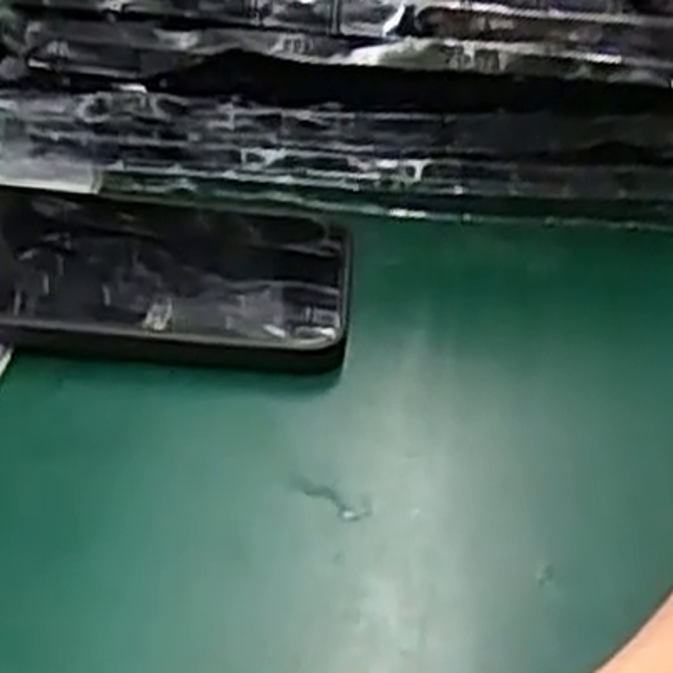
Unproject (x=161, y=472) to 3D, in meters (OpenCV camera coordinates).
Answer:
(-0.047, 0.037, 0.349)

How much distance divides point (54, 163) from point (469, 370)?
0.172 meters

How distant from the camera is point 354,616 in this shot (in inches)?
12.43

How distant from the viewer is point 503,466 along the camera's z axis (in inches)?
14.40

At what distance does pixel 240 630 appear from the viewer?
0.309 metres

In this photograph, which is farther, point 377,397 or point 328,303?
point 328,303

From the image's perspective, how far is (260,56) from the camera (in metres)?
0.440

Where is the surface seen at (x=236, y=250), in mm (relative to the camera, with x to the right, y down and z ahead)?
(-37, -32, 483)

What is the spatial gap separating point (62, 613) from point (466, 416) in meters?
0.134

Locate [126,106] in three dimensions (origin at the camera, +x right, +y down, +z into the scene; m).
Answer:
(-0.073, -0.080, 0.453)

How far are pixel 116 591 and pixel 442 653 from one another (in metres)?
0.080

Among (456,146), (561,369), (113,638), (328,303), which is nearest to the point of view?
(113,638)

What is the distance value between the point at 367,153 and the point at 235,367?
105 millimetres

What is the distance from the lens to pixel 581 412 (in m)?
0.390

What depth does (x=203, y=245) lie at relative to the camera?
481 millimetres

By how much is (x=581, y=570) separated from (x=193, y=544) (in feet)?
0.328

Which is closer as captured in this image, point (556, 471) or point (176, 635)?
point (176, 635)

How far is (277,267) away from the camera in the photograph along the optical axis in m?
0.491

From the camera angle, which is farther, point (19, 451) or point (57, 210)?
point (57, 210)

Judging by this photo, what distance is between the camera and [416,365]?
39.7 cm

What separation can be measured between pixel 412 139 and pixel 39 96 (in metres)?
0.130

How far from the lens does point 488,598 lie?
1.062ft

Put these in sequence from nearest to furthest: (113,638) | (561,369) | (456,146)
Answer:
(113,638) < (561,369) < (456,146)
